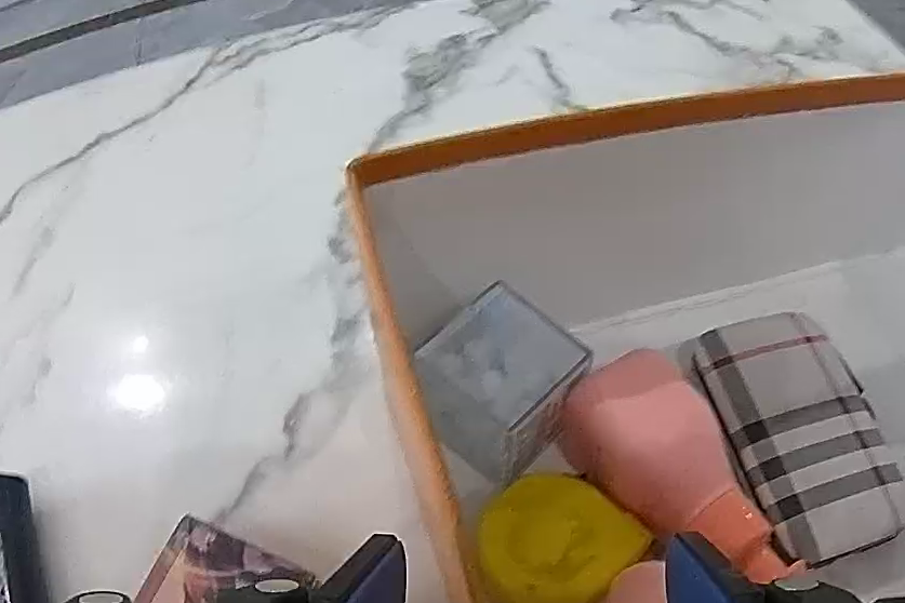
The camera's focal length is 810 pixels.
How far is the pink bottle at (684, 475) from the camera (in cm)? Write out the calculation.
Actual span ≈ 3.9 cm
Endpoints: (637, 515), (726, 441)
Span in pixels = sqrt((726 - 637)^2 + (515 - 441)^2) = 116 px
Depth = focal length * actual span / span in pixels = 810 * 3.9 / 116 = 27.2 cm
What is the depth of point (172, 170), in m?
0.397
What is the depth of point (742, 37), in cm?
49.1
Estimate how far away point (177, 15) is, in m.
1.238
